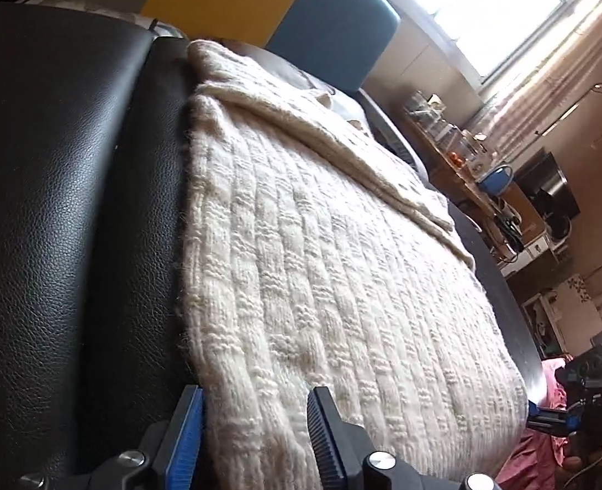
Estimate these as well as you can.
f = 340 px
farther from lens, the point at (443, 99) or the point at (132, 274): point at (443, 99)
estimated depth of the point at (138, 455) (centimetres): 6.3
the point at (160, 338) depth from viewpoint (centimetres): 12.5
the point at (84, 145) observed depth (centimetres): 17.1
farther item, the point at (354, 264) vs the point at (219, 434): point at (354, 264)
